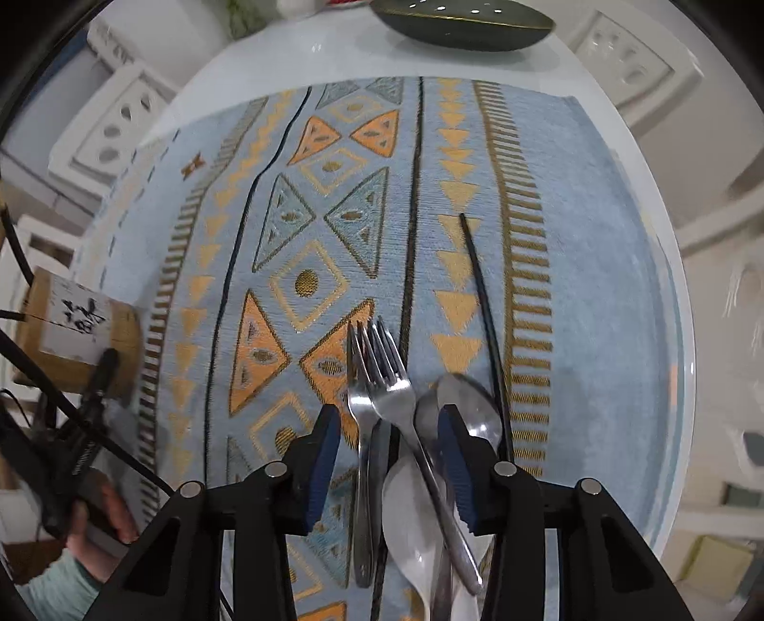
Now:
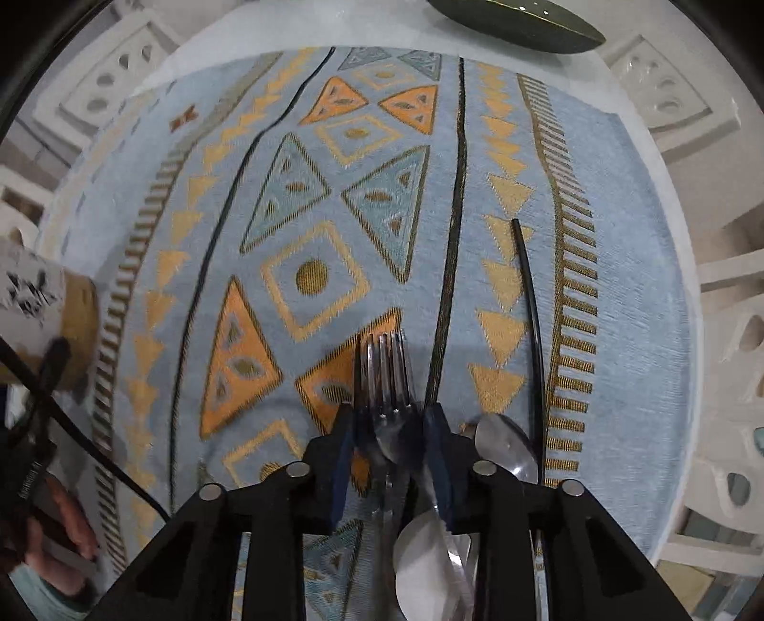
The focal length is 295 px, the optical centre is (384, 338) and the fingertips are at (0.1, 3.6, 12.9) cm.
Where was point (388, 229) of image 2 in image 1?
[360, 239]
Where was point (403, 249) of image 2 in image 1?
[372, 253]
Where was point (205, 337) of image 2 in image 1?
[230, 337]
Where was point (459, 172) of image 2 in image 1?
[414, 184]
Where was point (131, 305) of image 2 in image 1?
[169, 321]
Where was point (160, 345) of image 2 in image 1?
[196, 347]
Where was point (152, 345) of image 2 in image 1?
[189, 348]
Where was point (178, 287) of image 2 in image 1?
[207, 303]
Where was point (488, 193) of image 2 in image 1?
[438, 196]
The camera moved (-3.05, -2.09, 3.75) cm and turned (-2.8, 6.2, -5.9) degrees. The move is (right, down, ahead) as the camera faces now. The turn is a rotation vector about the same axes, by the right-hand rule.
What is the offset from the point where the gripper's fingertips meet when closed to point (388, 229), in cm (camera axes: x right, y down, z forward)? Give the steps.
In image 1: (360, 239)
Lens distortion: small
With the camera's turn undone = (360, 239) rotated by (2.8, -6.2, 5.9) degrees = (338, 218)
Disparity in x = 338 - 388 = -50 px
Pixels from centre = 338 - 384 = -46 px
Depth = (focal length · move right - pixels from centre · move ahead) / disparity = (295 · (-3.05) - (-46) · 3.75) / (-50) = (-899.75 - (-172.5)) / (-50) = -727.25 / (-50) = 14.5 cm
Right of the camera ≈ 0.3 cm
Down from the camera ≈ -5.7 cm
From the fingertips = (right, down, depth) - fingertips = (0.3, -5.7, 14.5) - (0.1, 3.6, 12.9) = (0.2, -9.3, 1.6) cm
If I closed now, would that point be between the fingertips? no
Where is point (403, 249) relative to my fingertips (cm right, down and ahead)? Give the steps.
In image 1: (372, 253)
Lens distortion: small
With the camera's turn undone = (372, 253) rotated by (2.8, -6.2, 5.9) degrees = (349, 234)
Disparity in x = 349 - 403 = -54 px
Pixels from centre = 349 - 384 = -35 px
Depth = (focal length · move right - pixels from centre · move ahead) / disparity = (295 · (-3.05) - (-35) · 3.75) / (-54) = (-899.75 - (-131.25)) / (-54) = -768.5 / (-54) = 14.2 cm
Right of the camera = (x - centre x) · depth / focal length = (403 - 384) · 14.2 / 295 = 0.9 cm
Down from the camera = (y - centre y) · depth / focal length = (249 - 338) · 14.2 / 295 = -4.3 cm
From the fingertips = (right, down, depth) - fingertips = (0.9, -4.3, 14.2) - (0.1, 3.6, 12.9) = (0.8, -7.9, 1.3) cm
If I closed now, would that point be between the fingertips? no
